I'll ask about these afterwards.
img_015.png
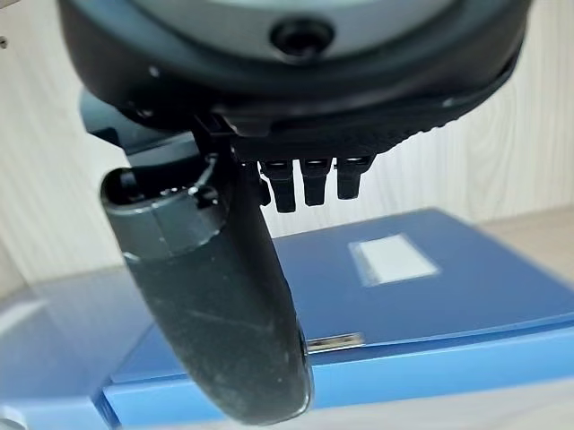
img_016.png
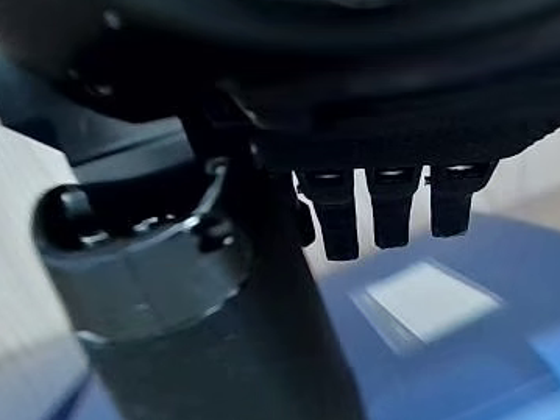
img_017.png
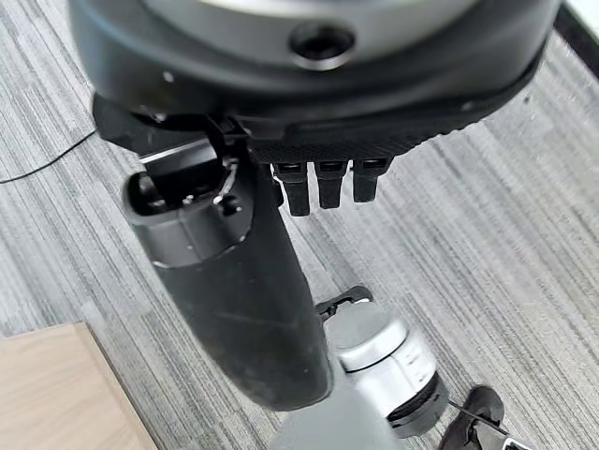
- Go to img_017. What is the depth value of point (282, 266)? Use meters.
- Point (282, 266) sits about 0.067m away.
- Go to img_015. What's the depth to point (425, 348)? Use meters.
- 0.151m or so.
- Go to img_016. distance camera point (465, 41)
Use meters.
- Approximately 0.047m.
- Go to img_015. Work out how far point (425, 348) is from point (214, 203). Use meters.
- It's about 0.152m.
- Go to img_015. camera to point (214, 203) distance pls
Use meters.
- The camera is 0.055m from point (214, 203).
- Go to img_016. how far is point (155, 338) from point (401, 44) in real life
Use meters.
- Around 0.043m, point to point.
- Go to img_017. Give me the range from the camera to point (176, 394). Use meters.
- Approximately 0.590m.
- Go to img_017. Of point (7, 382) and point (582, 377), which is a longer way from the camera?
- Farther: point (582, 377)
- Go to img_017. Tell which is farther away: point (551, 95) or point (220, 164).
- Point (551, 95) sits farther back.
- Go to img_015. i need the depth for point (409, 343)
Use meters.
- Somewhere near 0.157m.
